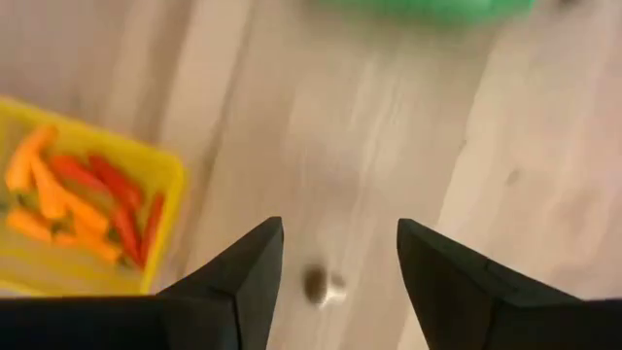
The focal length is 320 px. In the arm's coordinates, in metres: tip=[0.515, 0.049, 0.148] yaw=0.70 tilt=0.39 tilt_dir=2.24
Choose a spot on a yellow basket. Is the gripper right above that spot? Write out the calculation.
Yellow basket: pixel (44, 270)
Spot straight below the gripper: (322, 204)
Offset right in the picture ≈ -0.221 m
Offset up in the picture ≈ -0.052 m
Picture right, in the arm's axes = (cos(yaw), sin(yaw)) = (cos(0.70), sin(0.70)) = (0.765, 0.644)
Picture up, in the arm's axes = (-sin(yaw), cos(yaw)) = (-0.644, 0.765)
Move = offset right × picture right + offset up × picture up = -0.221 × (0.765, 0.644) + (-0.052) × (-0.644, 0.765) = (-0.136, -0.182) m
Goal = tip + move = (0.515, 0.049) + (-0.136, -0.182) = (0.379, -0.133) m
Length of the move = √((-0.136)² + (-0.182)²) = 0.227 m
Lined up (within 0.02 m)? 0.227 ≥ 0.02, so no
